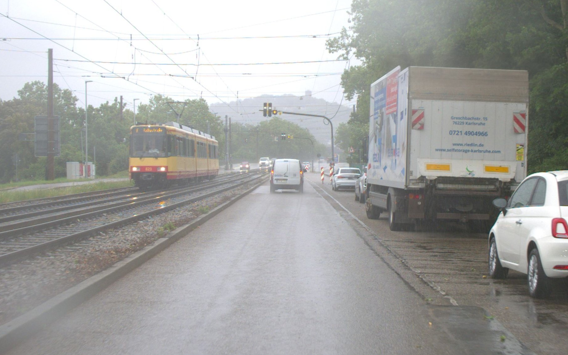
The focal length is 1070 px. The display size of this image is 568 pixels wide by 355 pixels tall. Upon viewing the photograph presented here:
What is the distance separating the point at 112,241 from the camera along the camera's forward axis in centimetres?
1892

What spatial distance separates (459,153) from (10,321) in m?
14.3

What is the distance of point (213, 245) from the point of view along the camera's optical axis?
19.6 meters

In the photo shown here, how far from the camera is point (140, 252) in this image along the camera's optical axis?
1636 cm

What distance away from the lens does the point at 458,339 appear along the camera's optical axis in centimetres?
2208

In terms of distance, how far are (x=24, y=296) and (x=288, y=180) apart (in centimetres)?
4365

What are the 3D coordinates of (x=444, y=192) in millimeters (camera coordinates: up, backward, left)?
(-315, -22244, -3348)

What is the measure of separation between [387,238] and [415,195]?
1074 mm

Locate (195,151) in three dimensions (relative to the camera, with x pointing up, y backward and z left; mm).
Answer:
(1518, -64015, 5319)

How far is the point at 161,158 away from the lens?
5749cm

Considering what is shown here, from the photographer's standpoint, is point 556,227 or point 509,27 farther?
point 509,27

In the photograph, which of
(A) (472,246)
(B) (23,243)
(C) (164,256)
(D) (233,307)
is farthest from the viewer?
(A) (472,246)

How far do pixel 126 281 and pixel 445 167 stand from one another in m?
10.3

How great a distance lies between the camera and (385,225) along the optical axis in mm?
27476

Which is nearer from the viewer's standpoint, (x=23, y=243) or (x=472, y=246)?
(x=23, y=243)

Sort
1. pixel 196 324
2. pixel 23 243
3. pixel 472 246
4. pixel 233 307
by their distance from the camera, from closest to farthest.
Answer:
pixel 196 324, pixel 233 307, pixel 23 243, pixel 472 246

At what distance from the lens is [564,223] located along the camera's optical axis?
1222 centimetres

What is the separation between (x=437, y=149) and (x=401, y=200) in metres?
2.65

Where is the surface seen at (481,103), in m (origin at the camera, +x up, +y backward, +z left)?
(1.53, -22.23, -4.10)

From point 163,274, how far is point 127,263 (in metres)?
0.54

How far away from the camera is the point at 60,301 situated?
10.6 metres

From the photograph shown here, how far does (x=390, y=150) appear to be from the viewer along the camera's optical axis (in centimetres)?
2651

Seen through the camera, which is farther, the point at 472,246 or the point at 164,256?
the point at 472,246
